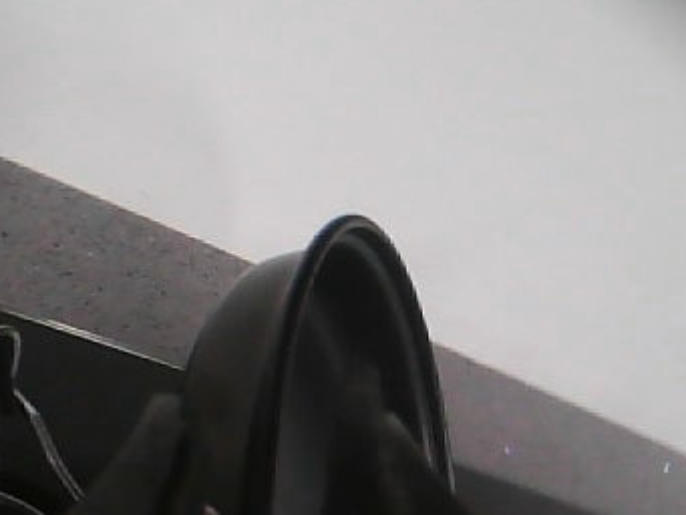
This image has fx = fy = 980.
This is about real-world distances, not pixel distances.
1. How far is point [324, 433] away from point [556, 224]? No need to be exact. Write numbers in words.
four hundred twenty-two millimetres
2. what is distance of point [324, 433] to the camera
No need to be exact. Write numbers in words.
two hundred two millimetres
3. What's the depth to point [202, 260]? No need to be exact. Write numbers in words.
five hundred thirty-eight millimetres
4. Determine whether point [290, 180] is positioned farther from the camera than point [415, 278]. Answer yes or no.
no
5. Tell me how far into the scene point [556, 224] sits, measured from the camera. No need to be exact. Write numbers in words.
six hundred millimetres
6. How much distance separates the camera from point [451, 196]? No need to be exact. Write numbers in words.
five hundred sixty-two millimetres
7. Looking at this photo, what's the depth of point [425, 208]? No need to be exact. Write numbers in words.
five hundred sixty-six millimetres
